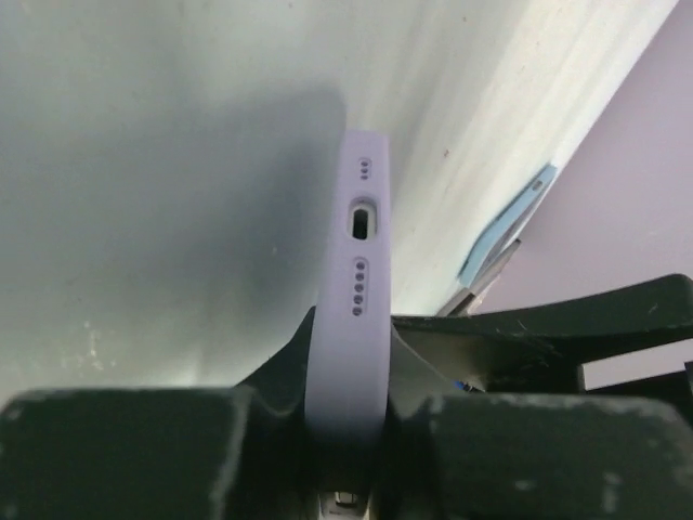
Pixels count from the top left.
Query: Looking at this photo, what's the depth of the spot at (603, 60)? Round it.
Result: 36 cm
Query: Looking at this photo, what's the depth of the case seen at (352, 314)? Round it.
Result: 8 cm
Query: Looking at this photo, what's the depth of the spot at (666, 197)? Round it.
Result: 63 cm
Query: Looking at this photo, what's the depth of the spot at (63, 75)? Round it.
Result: 6 cm
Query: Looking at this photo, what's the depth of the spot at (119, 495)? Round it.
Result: 3 cm
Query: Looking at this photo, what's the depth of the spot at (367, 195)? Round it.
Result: 10 cm
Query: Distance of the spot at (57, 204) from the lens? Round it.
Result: 7 cm
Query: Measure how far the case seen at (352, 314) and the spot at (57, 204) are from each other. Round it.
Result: 5 cm
